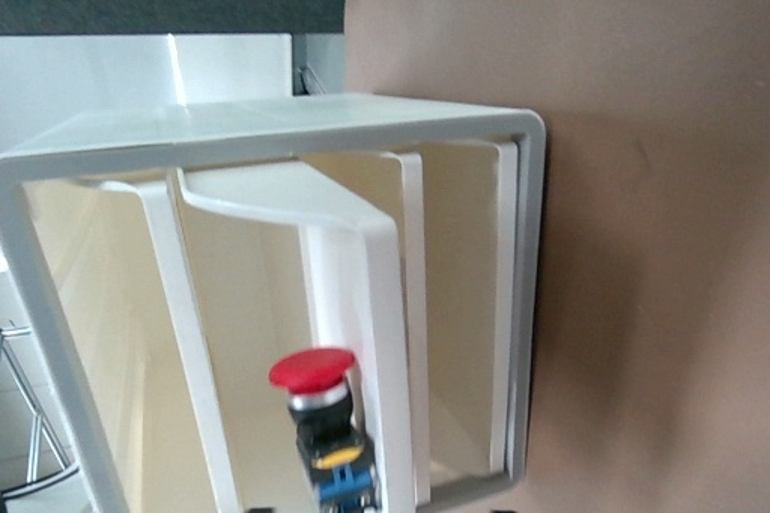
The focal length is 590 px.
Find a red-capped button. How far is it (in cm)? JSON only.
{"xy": [307, 372], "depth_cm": 25.2}
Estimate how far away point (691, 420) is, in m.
0.28
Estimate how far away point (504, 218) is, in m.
0.37
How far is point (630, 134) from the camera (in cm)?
28.8
